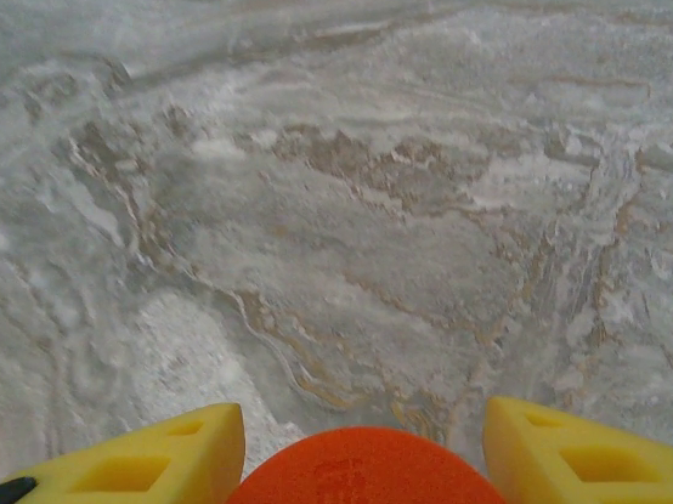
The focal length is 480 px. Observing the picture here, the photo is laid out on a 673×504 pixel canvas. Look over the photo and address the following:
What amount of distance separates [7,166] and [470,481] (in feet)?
1.23

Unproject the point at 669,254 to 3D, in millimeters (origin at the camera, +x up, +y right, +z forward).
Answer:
(-1, 138, 189)

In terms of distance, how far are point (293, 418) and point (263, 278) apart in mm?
70

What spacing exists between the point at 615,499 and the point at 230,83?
307mm

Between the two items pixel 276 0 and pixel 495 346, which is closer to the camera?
pixel 495 346

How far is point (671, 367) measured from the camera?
0.17 metres

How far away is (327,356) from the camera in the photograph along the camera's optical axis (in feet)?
0.70

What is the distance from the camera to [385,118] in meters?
0.26

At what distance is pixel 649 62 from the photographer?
0.23 meters

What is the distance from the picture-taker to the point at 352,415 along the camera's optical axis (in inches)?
7.84

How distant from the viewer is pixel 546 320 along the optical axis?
0.19 metres

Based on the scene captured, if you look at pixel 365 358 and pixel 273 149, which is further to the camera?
pixel 273 149

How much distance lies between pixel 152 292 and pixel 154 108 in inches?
5.34

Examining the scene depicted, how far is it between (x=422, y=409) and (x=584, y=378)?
65 millimetres

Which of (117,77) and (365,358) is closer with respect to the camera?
(365,358)

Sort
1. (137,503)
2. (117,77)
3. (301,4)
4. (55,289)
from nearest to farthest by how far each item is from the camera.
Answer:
1. (137,503)
2. (55,289)
3. (301,4)
4. (117,77)

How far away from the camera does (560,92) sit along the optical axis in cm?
23.7

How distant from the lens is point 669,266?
0.19m

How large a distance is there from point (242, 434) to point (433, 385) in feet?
0.39

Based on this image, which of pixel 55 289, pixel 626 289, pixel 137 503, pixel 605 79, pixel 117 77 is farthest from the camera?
pixel 117 77

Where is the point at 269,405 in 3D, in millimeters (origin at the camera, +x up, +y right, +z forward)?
(-67, -30, 211)

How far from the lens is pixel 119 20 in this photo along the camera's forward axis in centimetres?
37.9

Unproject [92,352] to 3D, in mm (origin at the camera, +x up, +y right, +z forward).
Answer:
(-52, -125, 250)
